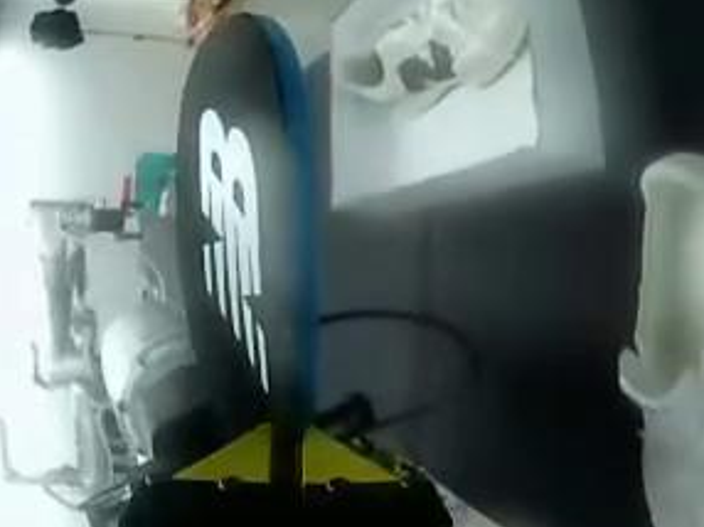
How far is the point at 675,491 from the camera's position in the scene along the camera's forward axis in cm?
29.6

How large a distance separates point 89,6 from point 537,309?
4843 millimetres

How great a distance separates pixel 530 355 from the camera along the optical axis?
525 mm

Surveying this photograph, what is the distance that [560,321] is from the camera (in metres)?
0.492

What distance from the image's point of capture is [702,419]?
0.255 meters

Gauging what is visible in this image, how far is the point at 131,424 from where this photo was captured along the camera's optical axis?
258 mm

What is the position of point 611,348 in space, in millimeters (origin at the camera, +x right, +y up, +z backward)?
(240, -79, -432)

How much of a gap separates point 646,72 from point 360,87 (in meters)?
0.377

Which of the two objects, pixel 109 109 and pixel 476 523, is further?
pixel 109 109

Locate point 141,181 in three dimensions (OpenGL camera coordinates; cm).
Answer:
(-125.3, 49.0, -290.8)

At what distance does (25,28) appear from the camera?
3.712 meters

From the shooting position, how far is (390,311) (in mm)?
772

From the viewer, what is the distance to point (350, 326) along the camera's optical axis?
880mm

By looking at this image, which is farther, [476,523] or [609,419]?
[476,523]

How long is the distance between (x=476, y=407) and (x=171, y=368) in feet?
1.376

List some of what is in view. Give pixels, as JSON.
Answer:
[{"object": "insole", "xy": [242, 220]}]

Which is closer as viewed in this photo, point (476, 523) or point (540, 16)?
point (540, 16)

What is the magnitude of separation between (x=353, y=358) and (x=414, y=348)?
183 millimetres
